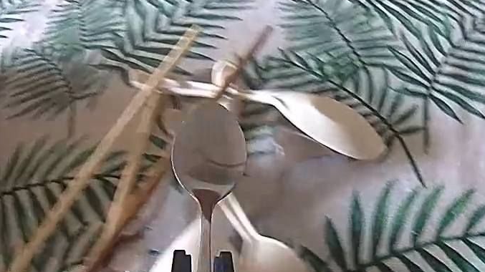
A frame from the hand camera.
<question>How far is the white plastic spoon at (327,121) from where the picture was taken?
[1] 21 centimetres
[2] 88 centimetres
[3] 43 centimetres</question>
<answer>1</answer>
